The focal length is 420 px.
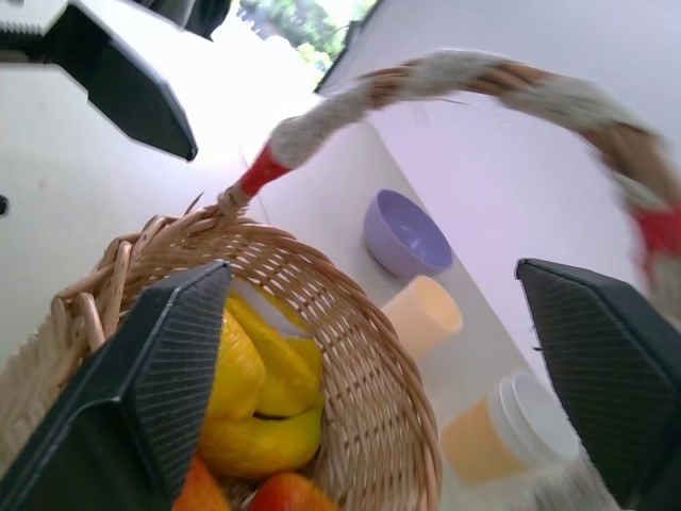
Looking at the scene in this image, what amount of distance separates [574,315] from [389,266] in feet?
1.455

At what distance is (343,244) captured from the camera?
0.513 meters

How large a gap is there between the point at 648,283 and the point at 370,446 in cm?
18.3

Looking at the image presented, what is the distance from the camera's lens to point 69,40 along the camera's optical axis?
0.550ft

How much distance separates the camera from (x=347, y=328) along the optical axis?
293mm

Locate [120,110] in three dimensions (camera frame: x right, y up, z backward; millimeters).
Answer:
(-88, 60, -171)

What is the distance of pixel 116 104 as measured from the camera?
17.1 cm

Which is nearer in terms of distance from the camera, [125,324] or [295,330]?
[125,324]

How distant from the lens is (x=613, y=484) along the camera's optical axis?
0.227 feet

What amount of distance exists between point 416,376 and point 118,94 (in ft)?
0.701

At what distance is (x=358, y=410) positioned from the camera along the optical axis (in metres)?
0.276

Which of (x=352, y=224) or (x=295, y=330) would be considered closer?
(x=295, y=330)

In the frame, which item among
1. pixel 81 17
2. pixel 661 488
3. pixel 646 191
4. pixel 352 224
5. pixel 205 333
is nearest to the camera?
pixel 661 488

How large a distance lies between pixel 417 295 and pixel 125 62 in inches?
11.45

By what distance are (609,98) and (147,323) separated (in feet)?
0.462

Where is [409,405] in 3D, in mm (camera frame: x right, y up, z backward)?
(44, -89, -248)

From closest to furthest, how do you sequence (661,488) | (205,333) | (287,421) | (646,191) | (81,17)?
(661,488)
(205,333)
(646,191)
(81,17)
(287,421)

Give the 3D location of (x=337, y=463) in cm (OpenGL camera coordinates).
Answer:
(0.2, -13.0, -26.1)

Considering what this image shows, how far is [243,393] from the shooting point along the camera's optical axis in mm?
229

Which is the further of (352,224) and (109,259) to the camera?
(352,224)

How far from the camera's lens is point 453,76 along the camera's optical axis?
14.8 centimetres

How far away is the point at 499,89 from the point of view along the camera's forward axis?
0.143 m

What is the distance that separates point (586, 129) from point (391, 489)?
0.646 ft
